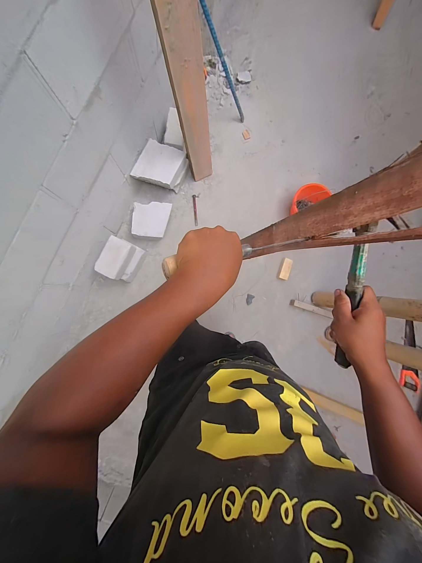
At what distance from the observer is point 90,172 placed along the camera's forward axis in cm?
79.2

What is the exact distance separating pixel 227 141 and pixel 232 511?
1.55 m

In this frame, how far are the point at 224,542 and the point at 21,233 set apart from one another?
83.8cm

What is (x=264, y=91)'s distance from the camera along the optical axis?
4.361ft

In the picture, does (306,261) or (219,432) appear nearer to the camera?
(219,432)

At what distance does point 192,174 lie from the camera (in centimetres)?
126.6

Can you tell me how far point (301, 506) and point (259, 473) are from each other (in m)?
0.03

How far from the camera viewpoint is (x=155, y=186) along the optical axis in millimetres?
1199

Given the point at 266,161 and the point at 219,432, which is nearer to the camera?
the point at 219,432

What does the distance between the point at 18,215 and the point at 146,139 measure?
725 millimetres

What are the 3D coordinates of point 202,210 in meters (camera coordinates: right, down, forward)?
(-0.053, -0.435, 1.306)

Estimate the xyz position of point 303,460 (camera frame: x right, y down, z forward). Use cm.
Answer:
(8.2, 15.9, 18.9)

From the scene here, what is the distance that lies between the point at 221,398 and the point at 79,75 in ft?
2.81

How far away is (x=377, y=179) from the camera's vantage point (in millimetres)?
235

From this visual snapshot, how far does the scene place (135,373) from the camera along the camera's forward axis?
20.4 centimetres

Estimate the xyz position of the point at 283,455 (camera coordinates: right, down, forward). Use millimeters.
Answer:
(62, 148, 181)

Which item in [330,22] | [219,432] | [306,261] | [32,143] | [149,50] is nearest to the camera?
[219,432]

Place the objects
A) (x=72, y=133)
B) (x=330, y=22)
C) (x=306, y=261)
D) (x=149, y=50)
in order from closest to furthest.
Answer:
(x=72, y=133) < (x=149, y=50) < (x=306, y=261) < (x=330, y=22)

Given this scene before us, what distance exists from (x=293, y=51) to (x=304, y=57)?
5.34 inches

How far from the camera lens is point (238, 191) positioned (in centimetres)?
133.1

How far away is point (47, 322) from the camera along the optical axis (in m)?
0.93

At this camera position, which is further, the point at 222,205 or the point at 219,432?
the point at 222,205

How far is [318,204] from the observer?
320 mm
